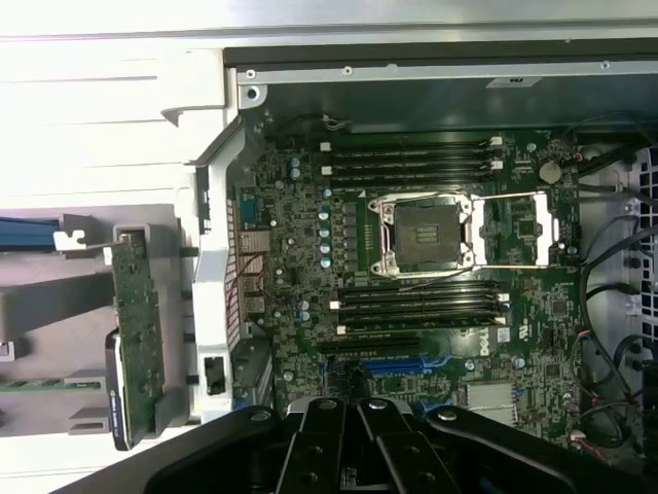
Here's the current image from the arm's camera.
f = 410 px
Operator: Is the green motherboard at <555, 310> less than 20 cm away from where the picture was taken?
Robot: no
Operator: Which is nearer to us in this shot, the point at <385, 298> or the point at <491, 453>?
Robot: the point at <491, 453>
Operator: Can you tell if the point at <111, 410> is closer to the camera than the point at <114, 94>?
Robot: yes
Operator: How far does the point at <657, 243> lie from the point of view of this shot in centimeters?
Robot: 31.4 cm
